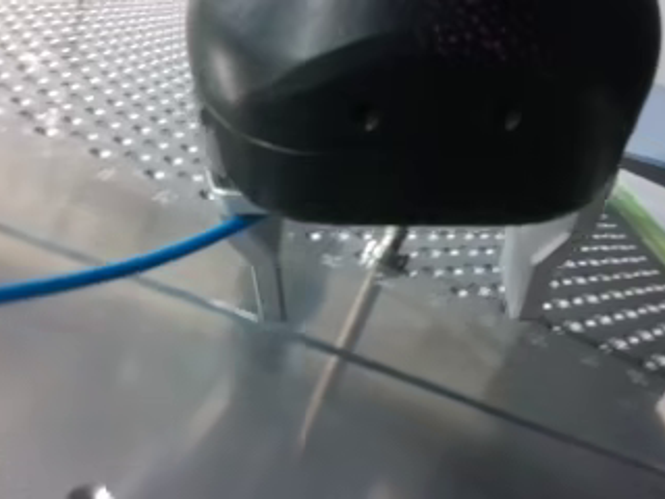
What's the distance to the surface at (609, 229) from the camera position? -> The picture puts the surface at (609, 229) at a depth of 43.0 centimetres.
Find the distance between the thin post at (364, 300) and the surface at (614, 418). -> The distance from the thin post at (364, 300) to the surface at (614, 418) is 8.5 centimetres.
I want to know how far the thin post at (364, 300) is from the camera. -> From where the picture was taken, the thin post at (364, 300) is about 20.2 centimetres away.
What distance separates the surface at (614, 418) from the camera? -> Along the camera's viewing axis, the surface at (614, 418) is 19.2 centimetres out.
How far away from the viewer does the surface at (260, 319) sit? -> The distance from the camera to the surface at (260, 319) is 16.9 centimetres.
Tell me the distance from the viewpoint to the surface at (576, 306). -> In this image, the depth of the surface at (576, 306) is roughly 26.9 centimetres.
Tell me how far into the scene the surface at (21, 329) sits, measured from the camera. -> The camera is separated from the surface at (21, 329) by 13.2 centimetres.
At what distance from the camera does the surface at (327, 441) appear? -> From the lens, the surface at (327, 441) is about 13.5 centimetres away.
